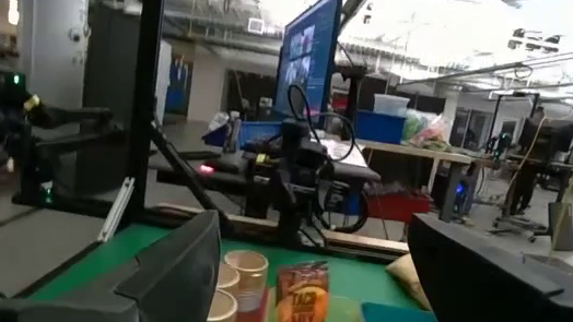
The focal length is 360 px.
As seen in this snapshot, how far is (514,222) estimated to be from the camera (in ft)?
11.61

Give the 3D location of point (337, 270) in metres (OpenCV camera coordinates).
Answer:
(0.105, 0.226, 0.732)

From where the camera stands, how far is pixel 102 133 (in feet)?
3.65

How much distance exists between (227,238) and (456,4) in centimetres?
458.9

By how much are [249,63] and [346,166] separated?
3.86 metres

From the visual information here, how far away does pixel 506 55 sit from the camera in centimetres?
431.4

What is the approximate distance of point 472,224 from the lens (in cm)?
354.7

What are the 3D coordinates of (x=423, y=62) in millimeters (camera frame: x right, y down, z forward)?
(1730, -1240, 4495)

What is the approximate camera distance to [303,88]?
50.80 inches

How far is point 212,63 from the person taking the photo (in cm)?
479.5

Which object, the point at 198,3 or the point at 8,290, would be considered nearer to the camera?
the point at 8,290

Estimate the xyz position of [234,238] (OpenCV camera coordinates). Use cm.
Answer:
(-11.7, 17.4, 79.6)

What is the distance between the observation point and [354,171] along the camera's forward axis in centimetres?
115.0

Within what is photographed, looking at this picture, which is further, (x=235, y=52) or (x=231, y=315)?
(x=235, y=52)

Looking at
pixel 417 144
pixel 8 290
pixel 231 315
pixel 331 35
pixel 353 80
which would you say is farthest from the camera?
pixel 417 144

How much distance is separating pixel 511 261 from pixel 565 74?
5.42 m

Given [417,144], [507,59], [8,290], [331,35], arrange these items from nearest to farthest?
[8,290], [331,35], [417,144], [507,59]

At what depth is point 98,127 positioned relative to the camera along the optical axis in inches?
44.47

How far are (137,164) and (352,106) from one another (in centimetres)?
114.5

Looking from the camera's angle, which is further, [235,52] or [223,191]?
[235,52]

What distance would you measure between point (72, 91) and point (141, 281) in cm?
428.2

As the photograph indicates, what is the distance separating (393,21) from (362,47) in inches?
18.57

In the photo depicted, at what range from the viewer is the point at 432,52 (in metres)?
4.45
